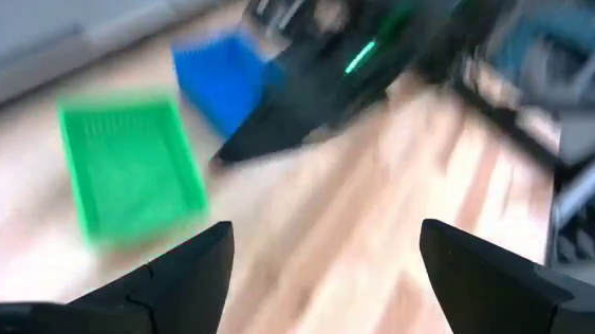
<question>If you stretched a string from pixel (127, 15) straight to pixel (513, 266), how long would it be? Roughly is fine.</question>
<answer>0.64m.</answer>
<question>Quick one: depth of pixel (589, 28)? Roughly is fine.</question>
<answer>2.03m.</answer>
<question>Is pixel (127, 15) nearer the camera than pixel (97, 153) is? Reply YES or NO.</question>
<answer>NO.</answer>
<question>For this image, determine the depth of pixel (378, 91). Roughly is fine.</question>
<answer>0.25m.</answer>
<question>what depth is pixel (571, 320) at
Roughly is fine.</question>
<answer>0.05m.</answer>
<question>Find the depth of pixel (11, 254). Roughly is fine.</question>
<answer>0.32m.</answer>
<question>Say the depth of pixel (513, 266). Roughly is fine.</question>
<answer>0.07m.</answer>
